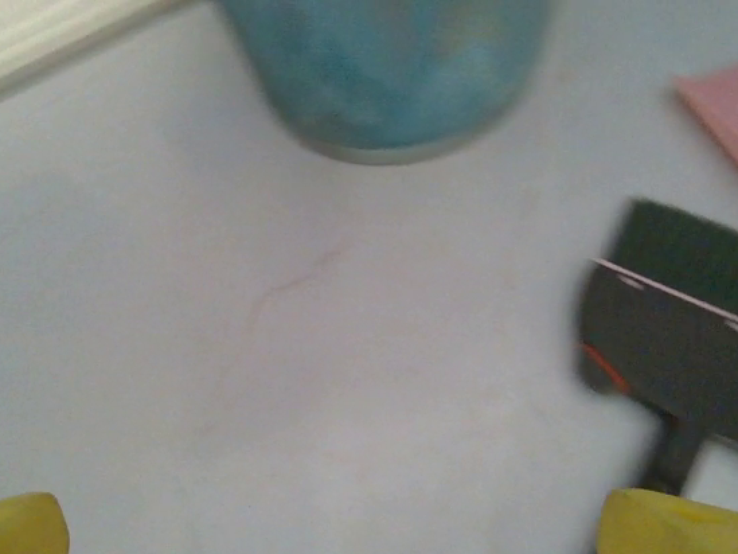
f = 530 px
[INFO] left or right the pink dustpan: right
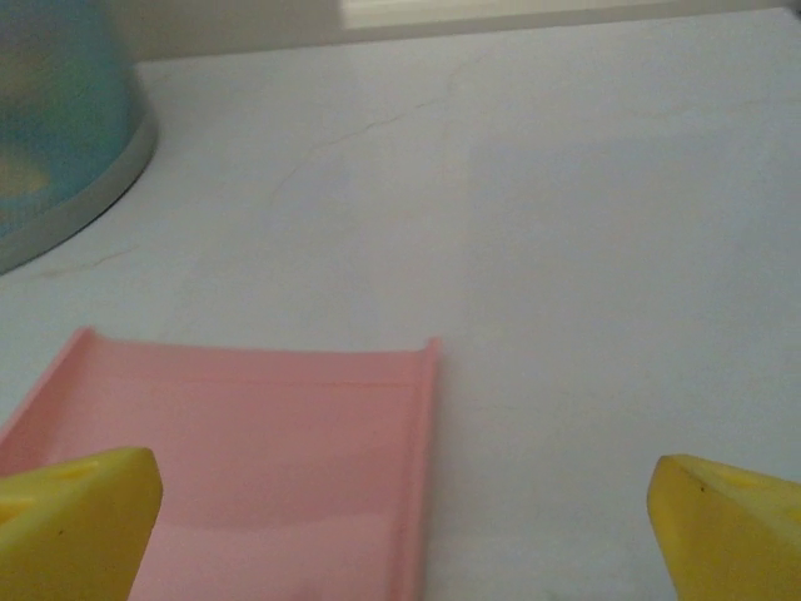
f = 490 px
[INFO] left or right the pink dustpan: left
